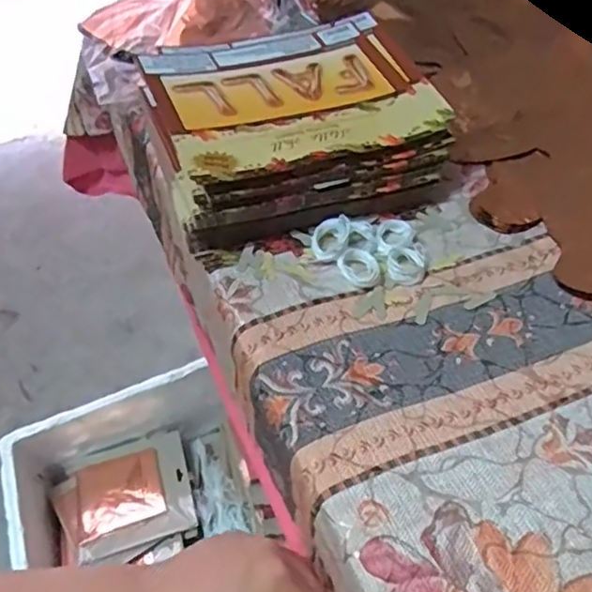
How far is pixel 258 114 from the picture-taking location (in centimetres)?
45.8

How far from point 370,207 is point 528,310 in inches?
5.50

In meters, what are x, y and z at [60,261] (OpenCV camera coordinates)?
(-0.540, -0.080, 1.422)

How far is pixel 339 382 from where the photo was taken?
38.5 centimetres

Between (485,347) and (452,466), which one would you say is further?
(485,347)

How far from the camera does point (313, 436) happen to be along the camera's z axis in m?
0.36

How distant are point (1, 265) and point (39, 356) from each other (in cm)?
27.8

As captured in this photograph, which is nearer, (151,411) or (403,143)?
(403,143)

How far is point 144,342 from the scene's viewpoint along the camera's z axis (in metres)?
1.29

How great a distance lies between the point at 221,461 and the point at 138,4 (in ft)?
2.20

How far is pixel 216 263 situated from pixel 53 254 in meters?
1.11

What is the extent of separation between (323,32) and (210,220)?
8.88 inches

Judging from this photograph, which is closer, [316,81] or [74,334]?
[316,81]

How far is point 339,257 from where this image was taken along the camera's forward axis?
1.445 feet

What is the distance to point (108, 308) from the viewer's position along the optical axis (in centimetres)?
135.2

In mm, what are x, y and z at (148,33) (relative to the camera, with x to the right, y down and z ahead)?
(-139, -249, 583)

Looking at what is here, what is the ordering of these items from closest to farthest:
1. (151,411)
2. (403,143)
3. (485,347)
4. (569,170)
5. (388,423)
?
(388,423) < (485,347) < (403,143) < (569,170) < (151,411)

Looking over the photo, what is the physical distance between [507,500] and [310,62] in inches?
14.22

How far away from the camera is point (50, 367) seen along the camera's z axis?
4.181 ft

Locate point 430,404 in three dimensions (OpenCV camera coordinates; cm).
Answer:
(8.2, 6.7, 37.8)

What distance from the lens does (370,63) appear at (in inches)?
19.86

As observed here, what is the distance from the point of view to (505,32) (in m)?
0.63

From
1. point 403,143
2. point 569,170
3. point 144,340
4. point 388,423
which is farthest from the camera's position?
point 144,340
